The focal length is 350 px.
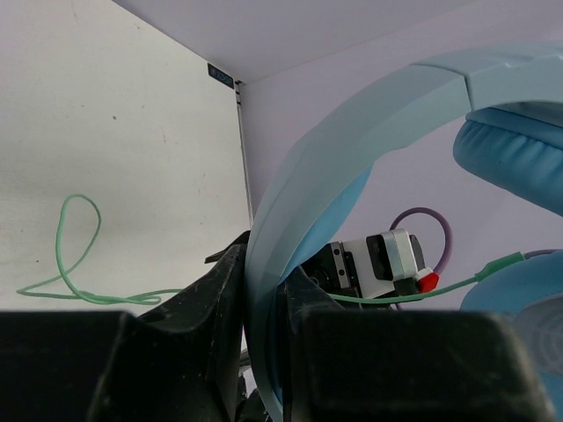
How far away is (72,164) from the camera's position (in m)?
0.502

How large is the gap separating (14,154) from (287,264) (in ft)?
1.588

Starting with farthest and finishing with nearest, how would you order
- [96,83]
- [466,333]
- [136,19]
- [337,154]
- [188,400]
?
[136,19], [96,83], [337,154], [188,400], [466,333]

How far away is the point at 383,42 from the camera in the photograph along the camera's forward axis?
823mm

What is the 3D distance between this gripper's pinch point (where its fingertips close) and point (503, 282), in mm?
118

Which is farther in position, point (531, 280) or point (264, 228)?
point (531, 280)

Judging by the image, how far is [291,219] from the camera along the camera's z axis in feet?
0.314

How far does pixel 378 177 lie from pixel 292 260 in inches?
30.63

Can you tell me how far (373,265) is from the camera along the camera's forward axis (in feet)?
1.029

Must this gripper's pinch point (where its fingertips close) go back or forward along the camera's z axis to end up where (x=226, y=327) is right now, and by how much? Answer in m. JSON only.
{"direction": "back", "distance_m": 0.063}

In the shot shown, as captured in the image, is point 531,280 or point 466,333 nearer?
point 466,333

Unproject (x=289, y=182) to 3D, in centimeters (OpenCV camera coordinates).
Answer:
(0.4, -0.9, 10.0)

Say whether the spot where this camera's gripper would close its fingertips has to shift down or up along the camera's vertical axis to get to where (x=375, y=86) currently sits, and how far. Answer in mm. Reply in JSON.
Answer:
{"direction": "up", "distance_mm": 54}

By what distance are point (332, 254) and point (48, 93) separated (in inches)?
18.02

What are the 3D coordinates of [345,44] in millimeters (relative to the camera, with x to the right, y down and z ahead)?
(174, -418, 845)

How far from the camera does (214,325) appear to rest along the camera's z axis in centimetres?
7.2

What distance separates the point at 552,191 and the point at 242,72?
36.28 inches

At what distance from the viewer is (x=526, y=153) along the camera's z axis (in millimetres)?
106

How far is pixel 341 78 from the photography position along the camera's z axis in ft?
2.858

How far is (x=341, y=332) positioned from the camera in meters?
0.032

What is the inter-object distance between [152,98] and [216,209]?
0.270 m

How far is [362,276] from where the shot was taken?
1.057 feet

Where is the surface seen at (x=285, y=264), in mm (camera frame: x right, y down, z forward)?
(3, 15, 101)

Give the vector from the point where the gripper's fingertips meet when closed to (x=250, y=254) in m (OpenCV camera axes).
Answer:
(-0.002, -0.004, -0.041)

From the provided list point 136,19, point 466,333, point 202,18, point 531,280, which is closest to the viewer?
point 466,333

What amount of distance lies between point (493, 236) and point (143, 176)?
2.320 ft

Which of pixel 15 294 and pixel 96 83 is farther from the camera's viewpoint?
pixel 96 83
